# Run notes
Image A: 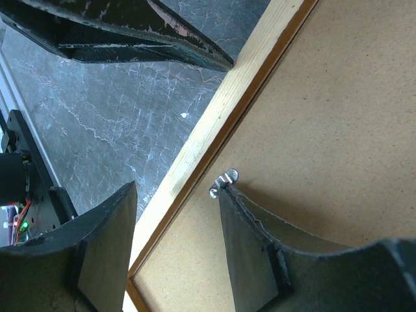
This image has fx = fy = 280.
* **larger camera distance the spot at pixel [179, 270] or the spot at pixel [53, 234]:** The spot at pixel [179, 270]
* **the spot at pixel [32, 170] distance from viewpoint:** 30.3 cm
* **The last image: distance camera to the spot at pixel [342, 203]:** 12.2 cm
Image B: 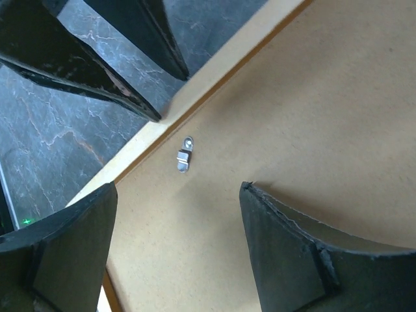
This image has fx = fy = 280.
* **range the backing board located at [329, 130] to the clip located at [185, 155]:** 8.3 cm
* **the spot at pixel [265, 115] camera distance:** 15.5 cm
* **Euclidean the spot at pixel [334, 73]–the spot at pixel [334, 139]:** 3.1 cm
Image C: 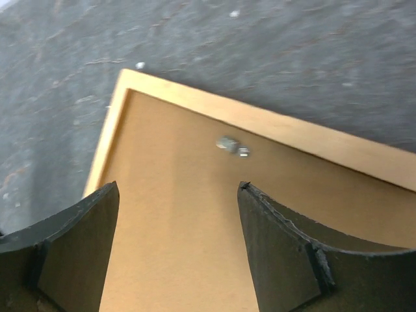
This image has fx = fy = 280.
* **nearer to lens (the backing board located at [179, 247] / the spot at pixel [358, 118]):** The spot at pixel [358, 118]
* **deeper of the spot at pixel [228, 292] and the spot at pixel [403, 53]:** The spot at pixel [228, 292]
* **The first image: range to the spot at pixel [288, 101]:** 13.5 cm
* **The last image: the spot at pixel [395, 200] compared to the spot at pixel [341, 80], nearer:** The spot at pixel [395, 200]
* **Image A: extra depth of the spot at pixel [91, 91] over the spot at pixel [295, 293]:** 19.4 cm
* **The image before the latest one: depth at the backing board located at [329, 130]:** 13.9 cm
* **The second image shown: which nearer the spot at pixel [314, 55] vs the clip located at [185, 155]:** The spot at pixel [314, 55]
